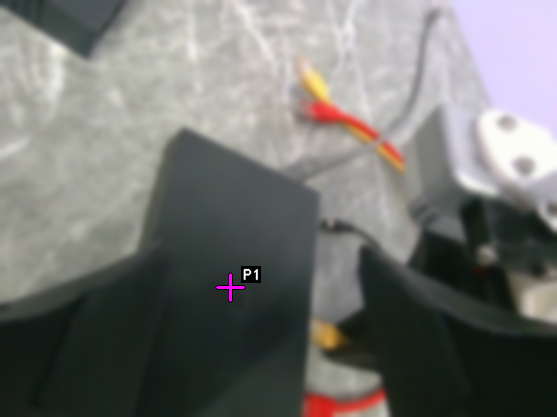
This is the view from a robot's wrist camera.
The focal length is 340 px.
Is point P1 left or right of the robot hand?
Left.
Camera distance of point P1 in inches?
6.7 in.
